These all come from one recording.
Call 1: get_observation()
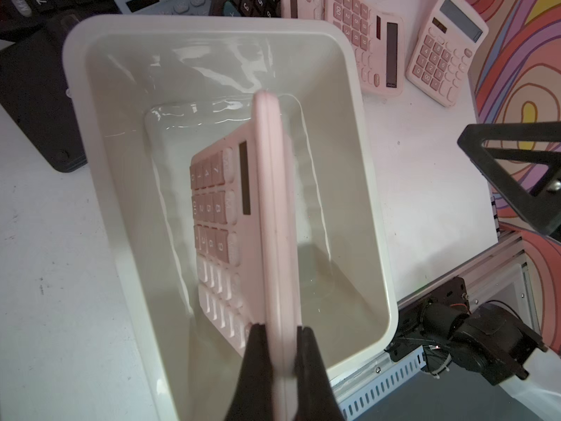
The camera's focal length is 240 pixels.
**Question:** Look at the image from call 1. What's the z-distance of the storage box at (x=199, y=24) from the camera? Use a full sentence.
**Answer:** The camera is separated from the storage box at (x=199, y=24) by 17.5 cm.

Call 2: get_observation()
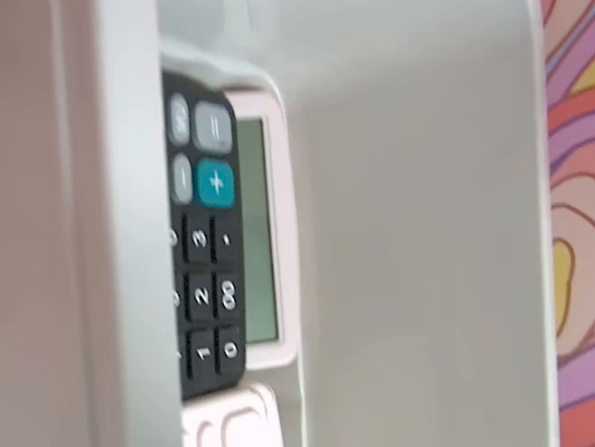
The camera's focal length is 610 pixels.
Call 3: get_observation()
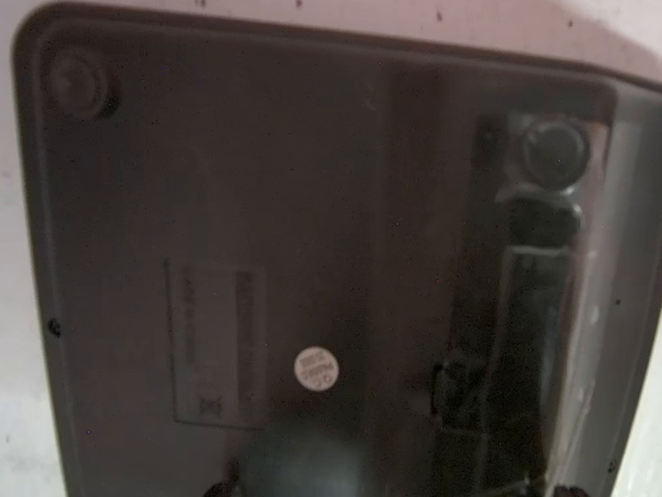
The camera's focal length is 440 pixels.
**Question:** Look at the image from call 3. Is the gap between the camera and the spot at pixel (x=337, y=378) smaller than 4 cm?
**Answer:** no

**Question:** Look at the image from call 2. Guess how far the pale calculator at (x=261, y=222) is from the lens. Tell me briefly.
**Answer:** The depth of the pale calculator at (x=261, y=222) is 28.1 cm.

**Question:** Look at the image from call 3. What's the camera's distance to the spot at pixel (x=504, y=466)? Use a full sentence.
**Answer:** The spot at pixel (x=504, y=466) lies at roughly 7.7 cm from the camera.

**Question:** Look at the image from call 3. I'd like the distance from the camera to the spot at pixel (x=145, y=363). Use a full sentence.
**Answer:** The distance between the lens and the spot at pixel (x=145, y=363) is 9.4 cm.

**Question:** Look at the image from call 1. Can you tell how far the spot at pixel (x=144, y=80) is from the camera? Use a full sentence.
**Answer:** The distance between the lens and the spot at pixel (x=144, y=80) is 21.0 cm.

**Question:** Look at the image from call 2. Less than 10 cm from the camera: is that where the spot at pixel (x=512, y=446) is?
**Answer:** no

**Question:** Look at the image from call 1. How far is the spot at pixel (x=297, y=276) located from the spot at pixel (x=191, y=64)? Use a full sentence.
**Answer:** The segment joining the spot at pixel (x=297, y=276) and the spot at pixel (x=191, y=64) has a length of 20.1 cm.

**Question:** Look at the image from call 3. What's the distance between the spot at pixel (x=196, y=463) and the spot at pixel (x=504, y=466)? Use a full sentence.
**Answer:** The 3D distance between the spot at pixel (x=196, y=463) and the spot at pixel (x=504, y=466) comes to 6.2 cm.

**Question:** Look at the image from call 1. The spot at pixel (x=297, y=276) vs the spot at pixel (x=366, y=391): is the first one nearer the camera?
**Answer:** yes

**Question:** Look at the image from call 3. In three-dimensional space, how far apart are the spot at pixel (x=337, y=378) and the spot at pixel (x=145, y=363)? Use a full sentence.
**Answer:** The Euclidean distance from the spot at pixel (x=337, y=378) to the spot at pixel (x=145, y=363) measures 3.8 cm.

